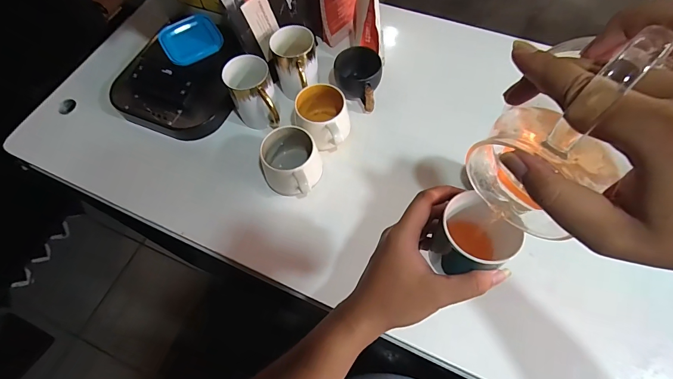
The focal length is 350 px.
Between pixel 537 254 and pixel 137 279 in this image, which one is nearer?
pixel 537 254

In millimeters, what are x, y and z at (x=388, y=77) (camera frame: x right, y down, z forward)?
(95, -204, 638)

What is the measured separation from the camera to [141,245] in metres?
1.483

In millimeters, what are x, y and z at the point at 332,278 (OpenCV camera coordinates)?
(-5, 126, 494)

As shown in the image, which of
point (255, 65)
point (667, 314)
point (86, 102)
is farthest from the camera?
point (86, 102)

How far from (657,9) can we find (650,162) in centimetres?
7.5

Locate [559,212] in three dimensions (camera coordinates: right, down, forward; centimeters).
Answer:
(10.9, 1.1, 16.9)

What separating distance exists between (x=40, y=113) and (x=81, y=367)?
1.166 m

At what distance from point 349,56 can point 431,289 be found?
0.461 meters

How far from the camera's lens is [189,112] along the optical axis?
1.978ft

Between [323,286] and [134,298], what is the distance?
1.312 m

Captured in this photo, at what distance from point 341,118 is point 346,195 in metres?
0.120

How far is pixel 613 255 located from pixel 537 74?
96mm

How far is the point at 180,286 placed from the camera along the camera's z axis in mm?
1357

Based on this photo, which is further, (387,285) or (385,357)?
(385,357)

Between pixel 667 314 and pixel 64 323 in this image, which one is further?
pixel 64 323

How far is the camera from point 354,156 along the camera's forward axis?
1.919 ft

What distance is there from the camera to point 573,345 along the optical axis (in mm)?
452

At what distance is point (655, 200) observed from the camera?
0.476 feet

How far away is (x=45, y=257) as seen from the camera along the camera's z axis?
1.508 m

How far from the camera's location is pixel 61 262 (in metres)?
1.419

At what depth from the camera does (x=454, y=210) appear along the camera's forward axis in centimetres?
30.2

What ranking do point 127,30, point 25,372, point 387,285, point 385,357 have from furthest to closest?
point 25,372 → point 385,357 → point 127,30 → point 387,285
